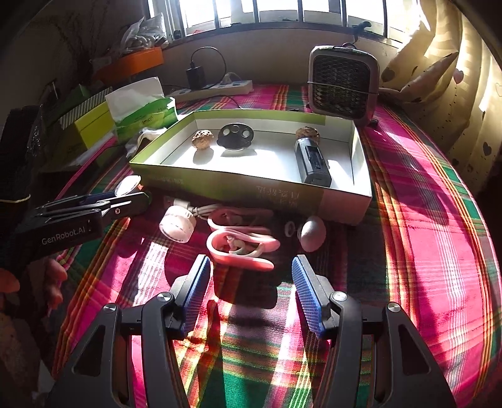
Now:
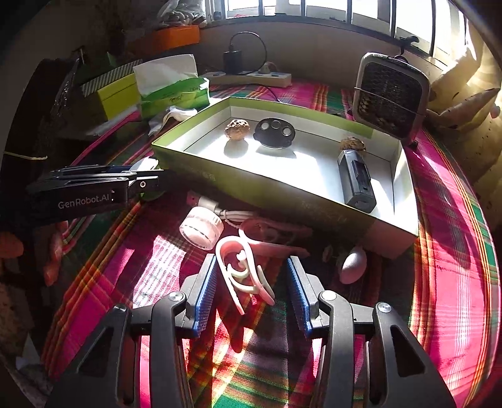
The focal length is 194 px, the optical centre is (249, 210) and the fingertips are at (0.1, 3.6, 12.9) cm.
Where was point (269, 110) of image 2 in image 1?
[229, 118]
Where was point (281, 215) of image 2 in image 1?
[246, 203]
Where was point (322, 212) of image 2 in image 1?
[280, 193]
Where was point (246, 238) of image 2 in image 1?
[215, 225]
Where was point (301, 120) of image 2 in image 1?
[258, 121]
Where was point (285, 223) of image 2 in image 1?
[248, 209]
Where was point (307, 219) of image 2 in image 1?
[268, 202]
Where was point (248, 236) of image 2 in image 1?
[216, 224]
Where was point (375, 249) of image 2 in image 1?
[335, 218]
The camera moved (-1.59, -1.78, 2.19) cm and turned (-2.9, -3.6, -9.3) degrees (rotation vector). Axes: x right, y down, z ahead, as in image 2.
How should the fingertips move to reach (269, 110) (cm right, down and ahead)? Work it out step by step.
Match in image 1: (229, 118)
Lens distortion: too large to triangulate
Estimated depth ≈ 23.4 cm
Right of the camera ≈ 2.7 cm
Down from the camera ≈ -13.4 cm
From the fingertips = (right, down, depth) − fingertips = (2.7, -13.4, 23.4) − (0.1, 3.6, 12.9) = (2.6, -17.0, 10.5) cm
Between the fingers? no
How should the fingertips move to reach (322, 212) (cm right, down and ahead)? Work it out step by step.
Match in image 1: (280, 193)
Lens distortion: too large to triangulate
Estimated depth ≈ 12.2 cm
Right of the camera ≈ 4.9 cm
Down from the camera ≈ 0.1 cm
From the fingertips = (right, down, depth) − fingertips = (4.9, 0.1, 12.2) − (0.1, 3.6, 12.9) = (4.8, -3.5, -0.7) cm
Between the fingers? no
